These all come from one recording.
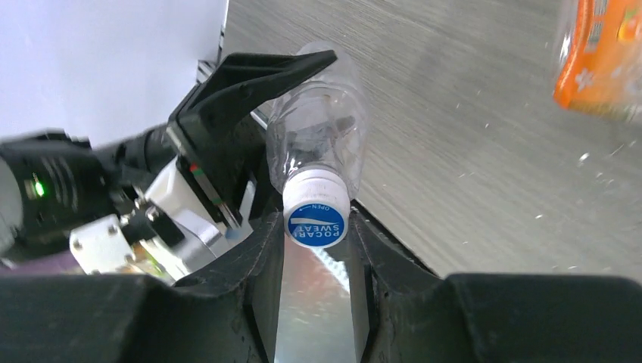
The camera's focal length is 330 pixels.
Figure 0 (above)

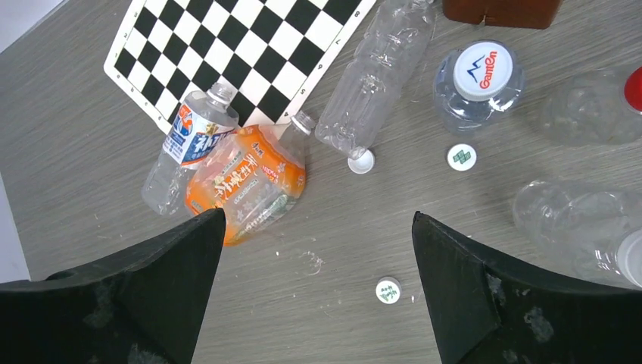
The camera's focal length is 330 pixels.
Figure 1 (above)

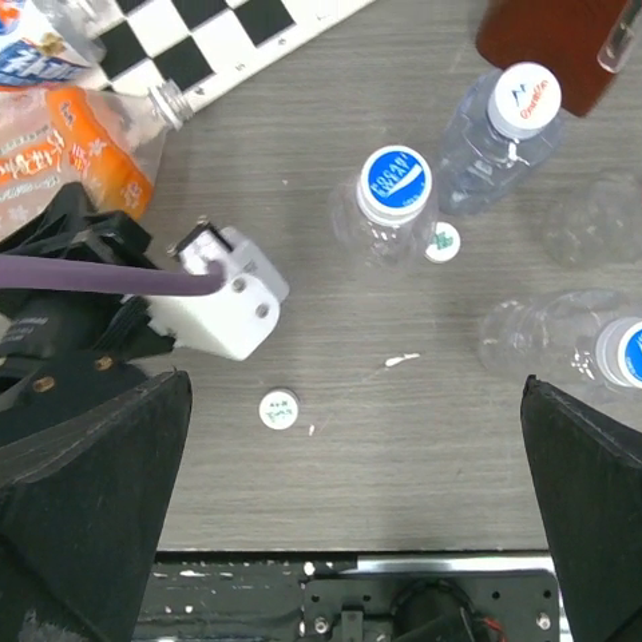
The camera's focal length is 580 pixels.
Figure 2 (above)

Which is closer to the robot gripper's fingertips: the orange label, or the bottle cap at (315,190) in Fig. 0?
the bottle cap
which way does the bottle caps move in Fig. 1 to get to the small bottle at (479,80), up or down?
up
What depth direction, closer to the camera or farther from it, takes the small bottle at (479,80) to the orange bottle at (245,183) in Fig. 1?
farther
